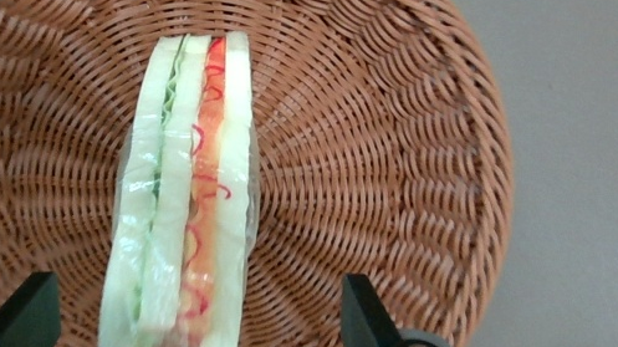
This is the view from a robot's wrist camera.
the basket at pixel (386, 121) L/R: right
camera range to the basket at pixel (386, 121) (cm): 26.6
